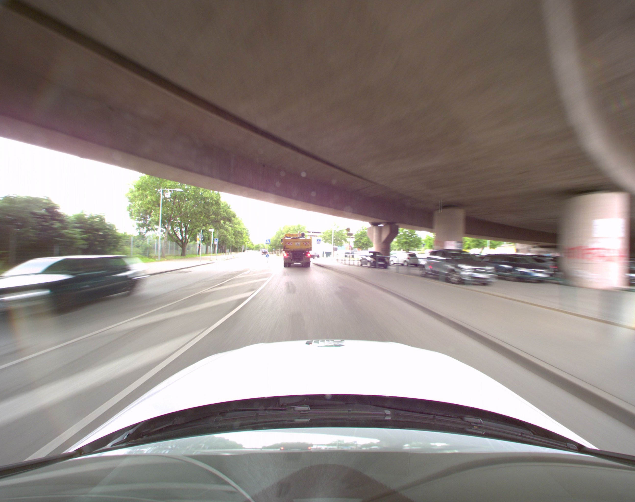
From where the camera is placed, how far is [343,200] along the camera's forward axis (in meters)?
22.4

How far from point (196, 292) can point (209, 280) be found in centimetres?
365

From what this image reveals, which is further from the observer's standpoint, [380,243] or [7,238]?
[380,243]

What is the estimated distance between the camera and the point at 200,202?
97.4 ft

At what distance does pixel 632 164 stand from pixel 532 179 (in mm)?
5264

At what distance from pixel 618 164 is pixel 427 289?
1089 cm

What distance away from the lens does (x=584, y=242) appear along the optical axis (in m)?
11.3

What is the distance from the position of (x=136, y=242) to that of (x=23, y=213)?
18.0 metres

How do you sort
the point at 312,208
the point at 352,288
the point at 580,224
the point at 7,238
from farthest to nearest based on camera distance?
the point at 312,208 > the point at 7,238 > the point at 580,224 > the point at 352,288

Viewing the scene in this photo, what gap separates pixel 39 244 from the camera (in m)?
14.5

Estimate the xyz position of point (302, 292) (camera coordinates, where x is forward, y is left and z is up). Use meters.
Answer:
(8.62, 0.71, -1.54)

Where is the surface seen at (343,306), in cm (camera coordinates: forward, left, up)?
(645, -58, -152)

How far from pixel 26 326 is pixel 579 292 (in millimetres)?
17454

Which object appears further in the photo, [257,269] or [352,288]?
[257,269]

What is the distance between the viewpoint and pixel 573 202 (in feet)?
38.3

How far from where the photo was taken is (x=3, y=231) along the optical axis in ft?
43.2

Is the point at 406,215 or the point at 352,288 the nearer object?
the point at 352,288

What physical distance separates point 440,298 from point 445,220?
40.3 feet

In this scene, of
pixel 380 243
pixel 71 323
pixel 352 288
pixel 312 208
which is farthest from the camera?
pixel 380 243

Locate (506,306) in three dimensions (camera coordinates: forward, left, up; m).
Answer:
(5.89, -4.58, -1.38)

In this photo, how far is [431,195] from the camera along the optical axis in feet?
52.0

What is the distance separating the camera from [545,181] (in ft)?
36.9

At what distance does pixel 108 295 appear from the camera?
7.25 metres
